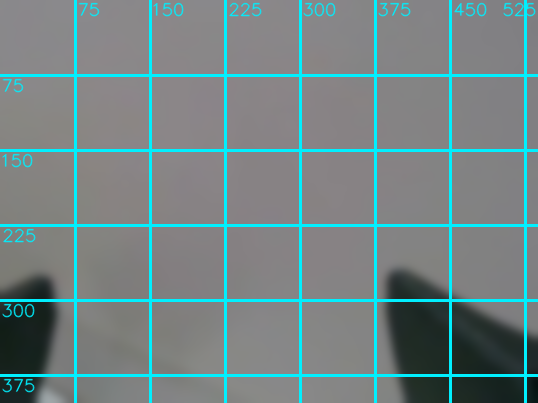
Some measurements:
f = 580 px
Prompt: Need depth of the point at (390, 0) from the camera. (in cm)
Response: 24.3

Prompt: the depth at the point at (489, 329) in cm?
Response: 10.2

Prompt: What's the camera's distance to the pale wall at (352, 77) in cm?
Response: 26.8

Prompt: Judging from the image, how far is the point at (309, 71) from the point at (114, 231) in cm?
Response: 23.4

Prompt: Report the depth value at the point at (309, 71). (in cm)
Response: 27.9

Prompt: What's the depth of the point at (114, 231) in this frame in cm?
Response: 44.5

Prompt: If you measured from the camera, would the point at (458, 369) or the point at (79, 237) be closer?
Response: point at (458, 369)

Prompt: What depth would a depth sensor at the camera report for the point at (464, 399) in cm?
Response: 9.8

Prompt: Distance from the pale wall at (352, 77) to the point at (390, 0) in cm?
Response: 3.8

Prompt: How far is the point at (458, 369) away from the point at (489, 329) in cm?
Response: 0.9

